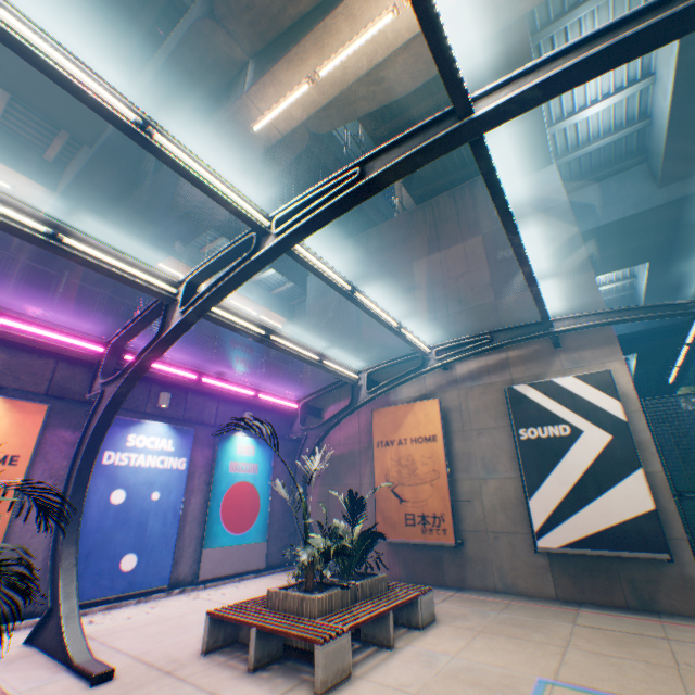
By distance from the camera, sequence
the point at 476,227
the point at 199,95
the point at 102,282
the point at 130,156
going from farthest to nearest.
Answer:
the point at 102,282
the point at 476,227
the point at 130,156
the point at 199,95

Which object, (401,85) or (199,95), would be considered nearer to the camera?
(401,85)

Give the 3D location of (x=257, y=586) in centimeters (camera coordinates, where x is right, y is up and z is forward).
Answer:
(-272, -727, 1055)

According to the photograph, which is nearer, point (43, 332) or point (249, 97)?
point (43, 332)

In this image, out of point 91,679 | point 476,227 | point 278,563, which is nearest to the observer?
point 91,679

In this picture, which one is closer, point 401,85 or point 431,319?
point 401,85

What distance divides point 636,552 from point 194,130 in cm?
1633

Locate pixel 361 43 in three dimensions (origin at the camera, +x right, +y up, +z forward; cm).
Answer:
(32, 721, 825)

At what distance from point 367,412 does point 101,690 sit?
34.6 feet

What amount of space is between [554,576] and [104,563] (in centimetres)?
1151

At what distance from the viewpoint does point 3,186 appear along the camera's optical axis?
13.8m

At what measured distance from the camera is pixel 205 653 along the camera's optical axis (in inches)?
233

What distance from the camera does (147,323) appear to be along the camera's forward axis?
8477mm

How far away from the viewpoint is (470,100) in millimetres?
4363

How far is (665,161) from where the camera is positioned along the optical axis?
1295cm

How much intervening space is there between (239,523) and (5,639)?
5.97 meters

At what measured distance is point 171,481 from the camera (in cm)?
1037

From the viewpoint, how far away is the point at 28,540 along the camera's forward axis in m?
7.71

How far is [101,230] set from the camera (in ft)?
45.9

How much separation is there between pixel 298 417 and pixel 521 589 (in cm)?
911

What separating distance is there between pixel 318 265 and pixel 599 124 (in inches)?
532

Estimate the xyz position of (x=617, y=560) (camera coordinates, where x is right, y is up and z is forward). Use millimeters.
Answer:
(6674, -5277, 8594)

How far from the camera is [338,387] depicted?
13695mm
